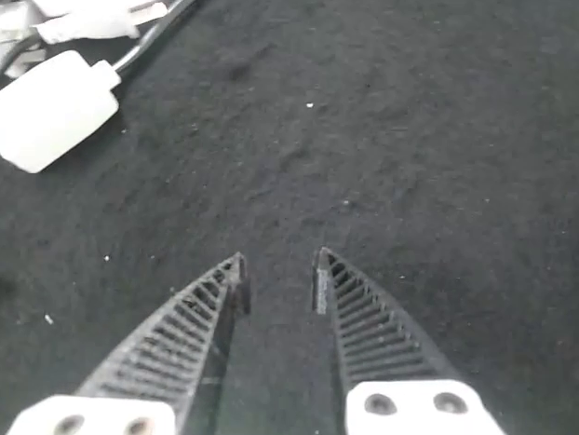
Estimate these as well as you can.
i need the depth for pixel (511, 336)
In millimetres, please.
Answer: approx. 165 millimetres
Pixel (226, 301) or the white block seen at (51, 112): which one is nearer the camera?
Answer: pixel (226, 301)
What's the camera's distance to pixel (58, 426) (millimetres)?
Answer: approx. 71 millimetres
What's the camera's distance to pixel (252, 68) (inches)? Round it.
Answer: approx. 7 inches
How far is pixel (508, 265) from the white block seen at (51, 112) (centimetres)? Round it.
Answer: approx. 20 centimetres
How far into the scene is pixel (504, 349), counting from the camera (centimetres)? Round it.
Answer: approx. 16 centimetres
